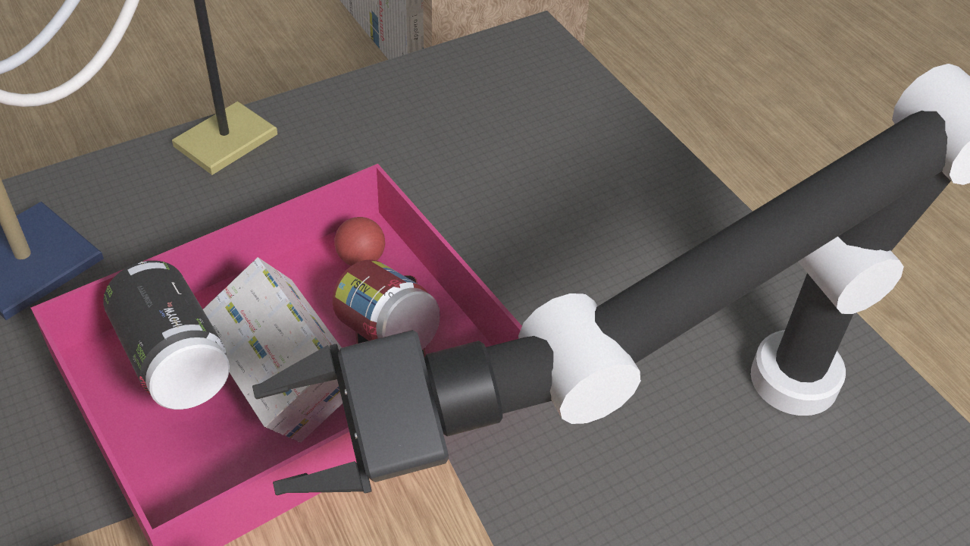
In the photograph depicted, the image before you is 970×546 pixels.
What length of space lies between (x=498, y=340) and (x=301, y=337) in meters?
0.216

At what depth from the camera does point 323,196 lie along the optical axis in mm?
1204

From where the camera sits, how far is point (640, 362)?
1144 mm

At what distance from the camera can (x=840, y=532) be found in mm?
1017

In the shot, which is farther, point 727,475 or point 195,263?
point 195,263

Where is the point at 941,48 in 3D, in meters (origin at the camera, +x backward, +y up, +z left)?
(-3.028, 0.635, -1.290)

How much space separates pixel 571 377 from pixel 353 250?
443 millimetres

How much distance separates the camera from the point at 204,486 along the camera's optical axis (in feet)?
3.354

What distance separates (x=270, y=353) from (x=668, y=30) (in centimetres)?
226.5

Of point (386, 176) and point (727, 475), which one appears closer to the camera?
point (727, 475)

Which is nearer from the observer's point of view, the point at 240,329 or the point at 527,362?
the point at 527,362

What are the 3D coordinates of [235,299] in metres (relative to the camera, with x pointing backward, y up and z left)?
(-1.078, -0.027, 0.251)

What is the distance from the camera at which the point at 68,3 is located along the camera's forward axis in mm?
1070

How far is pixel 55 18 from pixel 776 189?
1.918 metres

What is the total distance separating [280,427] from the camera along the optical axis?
1.020 meters

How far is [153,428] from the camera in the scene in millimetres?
1064

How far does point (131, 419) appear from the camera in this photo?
107.0cm

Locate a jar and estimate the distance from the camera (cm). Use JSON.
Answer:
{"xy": [384, 302], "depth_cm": 105.5}
